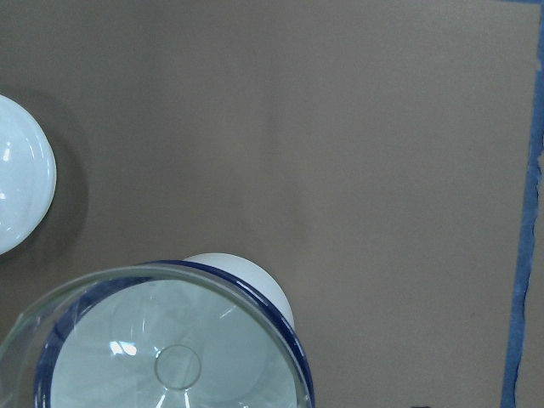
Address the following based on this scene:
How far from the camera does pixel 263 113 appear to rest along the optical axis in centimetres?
25.4

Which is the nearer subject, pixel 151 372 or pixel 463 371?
pixel 151 372

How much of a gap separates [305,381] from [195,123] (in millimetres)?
167

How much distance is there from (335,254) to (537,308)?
0.130 meters

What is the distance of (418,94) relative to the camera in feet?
0.820

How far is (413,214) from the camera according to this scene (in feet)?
0.818

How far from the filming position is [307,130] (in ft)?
0.829

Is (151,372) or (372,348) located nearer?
(151,372)

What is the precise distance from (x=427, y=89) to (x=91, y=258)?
0.795 ft

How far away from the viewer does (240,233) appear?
9.99 inches

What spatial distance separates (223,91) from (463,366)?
0.232 meters

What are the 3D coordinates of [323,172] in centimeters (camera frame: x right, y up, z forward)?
(3.3, 2.1, 25.2)

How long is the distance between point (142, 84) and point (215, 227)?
105 mm

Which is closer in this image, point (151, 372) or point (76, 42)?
point (151, 372)

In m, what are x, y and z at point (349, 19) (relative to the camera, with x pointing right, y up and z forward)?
(0.050, 0.119, 0.252)

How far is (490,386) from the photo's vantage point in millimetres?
246

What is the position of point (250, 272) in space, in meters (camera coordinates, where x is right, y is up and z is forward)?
(-0.013, -0.040, 0.237)

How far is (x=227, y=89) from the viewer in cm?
25.5

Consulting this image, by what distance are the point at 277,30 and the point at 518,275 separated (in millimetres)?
217

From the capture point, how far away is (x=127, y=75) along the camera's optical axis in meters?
0.258

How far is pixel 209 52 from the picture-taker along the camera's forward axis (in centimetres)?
25.6
